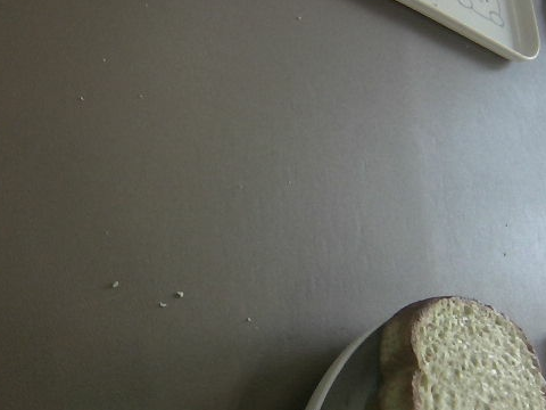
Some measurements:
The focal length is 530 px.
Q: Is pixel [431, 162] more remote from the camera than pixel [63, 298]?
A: Yes.
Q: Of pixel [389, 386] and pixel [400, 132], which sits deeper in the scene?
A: Pixel [400, 132] is further away.
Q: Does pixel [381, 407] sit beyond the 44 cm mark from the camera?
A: No.
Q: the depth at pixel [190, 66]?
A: About 25.2 cm from the camera.
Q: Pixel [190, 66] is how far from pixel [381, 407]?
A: Around 17.2 cm.
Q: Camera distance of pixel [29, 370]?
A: Its depth is about 18.0 cm.
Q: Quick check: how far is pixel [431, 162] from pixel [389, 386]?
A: Estimated: 17.3 cm.
